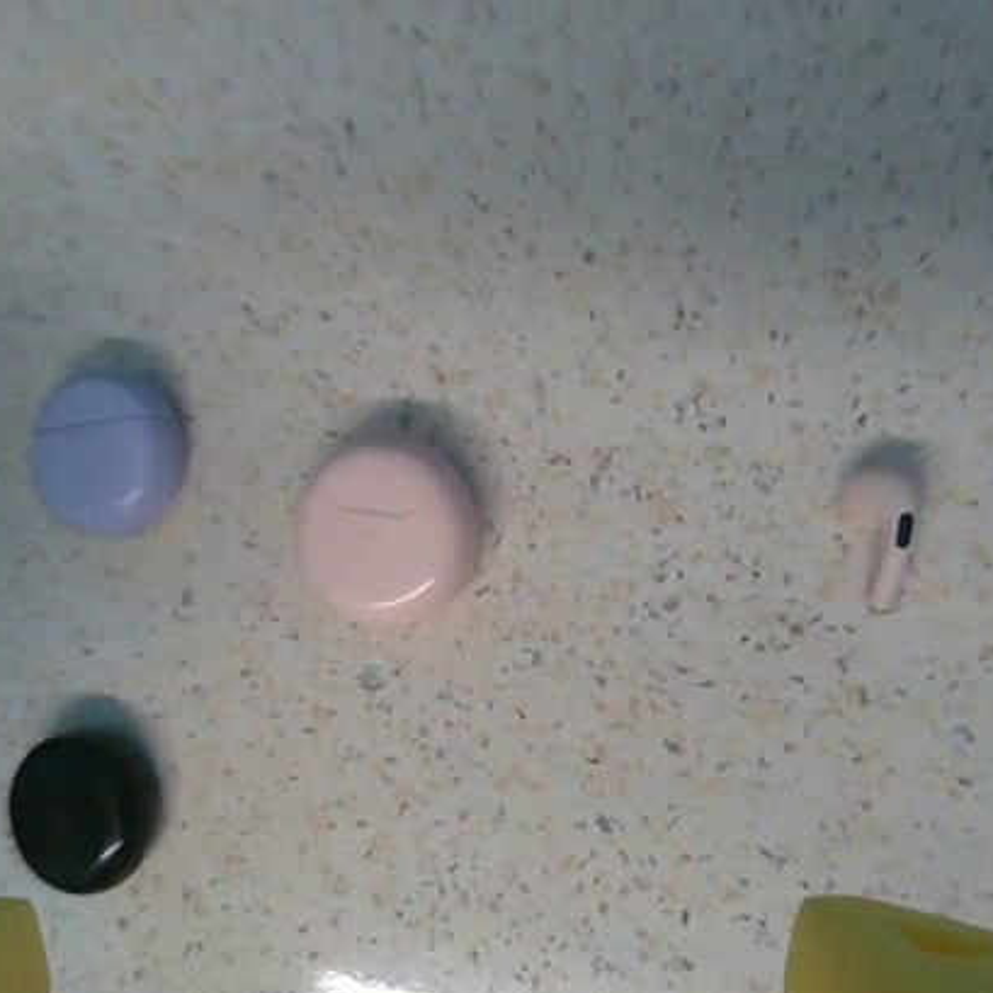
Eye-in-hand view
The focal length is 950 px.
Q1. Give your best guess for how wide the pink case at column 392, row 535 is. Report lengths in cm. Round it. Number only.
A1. 5

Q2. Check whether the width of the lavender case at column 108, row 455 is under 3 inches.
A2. Yep.

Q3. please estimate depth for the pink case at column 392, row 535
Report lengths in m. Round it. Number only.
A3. 0.24

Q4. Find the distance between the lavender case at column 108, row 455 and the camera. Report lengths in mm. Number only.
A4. 271

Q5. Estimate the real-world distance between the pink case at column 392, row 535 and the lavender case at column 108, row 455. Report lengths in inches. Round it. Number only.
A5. 4

